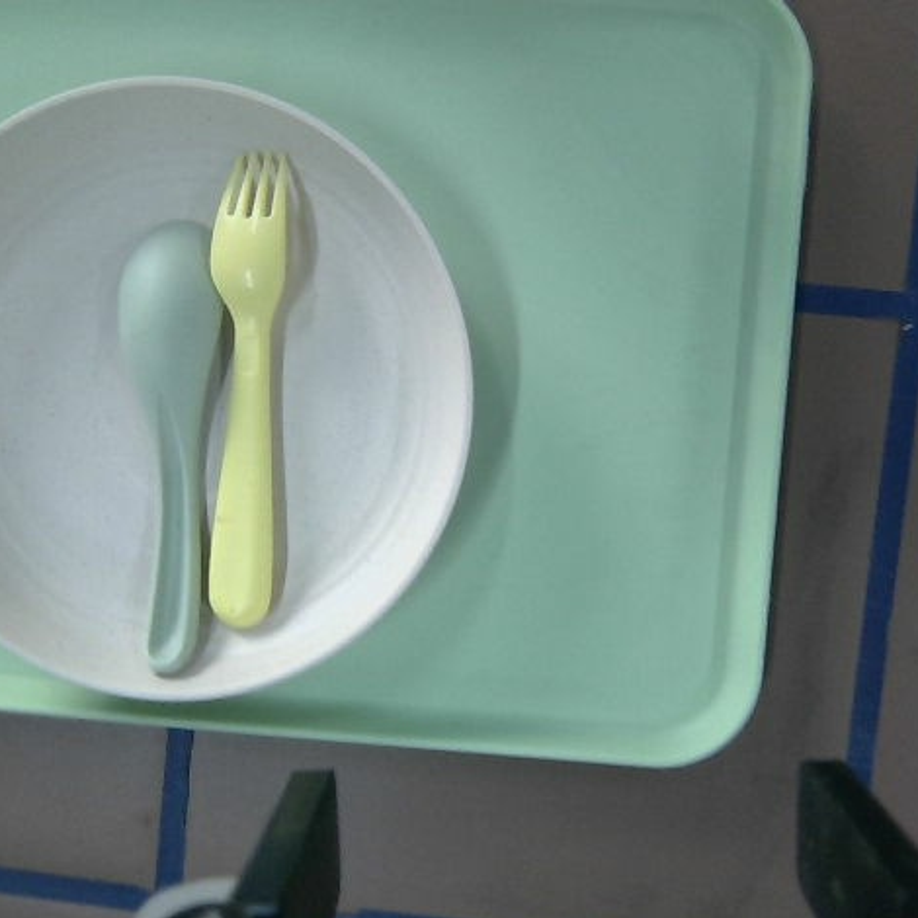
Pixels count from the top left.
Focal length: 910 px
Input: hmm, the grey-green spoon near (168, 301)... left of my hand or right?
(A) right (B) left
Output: (B) left
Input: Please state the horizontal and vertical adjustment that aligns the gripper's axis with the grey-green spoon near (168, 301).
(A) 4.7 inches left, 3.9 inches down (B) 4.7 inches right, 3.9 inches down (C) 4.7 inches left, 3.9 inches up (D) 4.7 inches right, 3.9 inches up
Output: (C) 4.7 inches left, 3.9 inches up
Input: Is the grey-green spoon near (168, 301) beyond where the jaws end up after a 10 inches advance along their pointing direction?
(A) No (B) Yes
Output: (A) No
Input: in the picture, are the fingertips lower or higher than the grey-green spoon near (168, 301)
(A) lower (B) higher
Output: (A) lower
